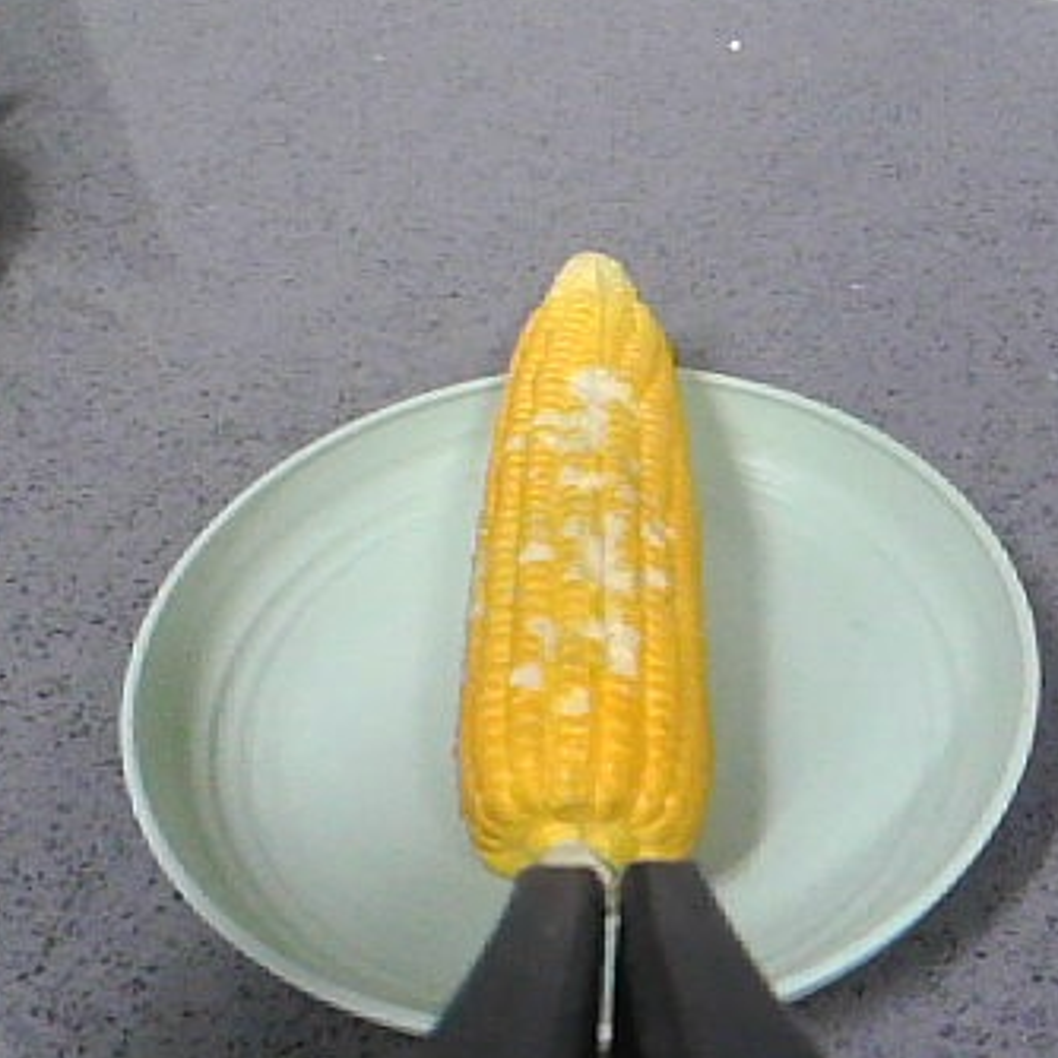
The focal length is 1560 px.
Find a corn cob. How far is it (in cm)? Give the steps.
Location: (590, 581)
Opposite edges: (477, 567), (701, 560)
Apparent span = sqrt((701 - 477)^2 + (567 - 560)^2) = 224 px
True span ≈ 4.5 cm
Distance from the camera = focal length * true span / apparent span = 1560 * 4.5 / 224 = 31.3 cm
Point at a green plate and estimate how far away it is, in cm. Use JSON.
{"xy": [888, 669], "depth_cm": 33.5}
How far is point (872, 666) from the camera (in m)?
0.34
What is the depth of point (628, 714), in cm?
29.1
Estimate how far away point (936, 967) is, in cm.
29.1
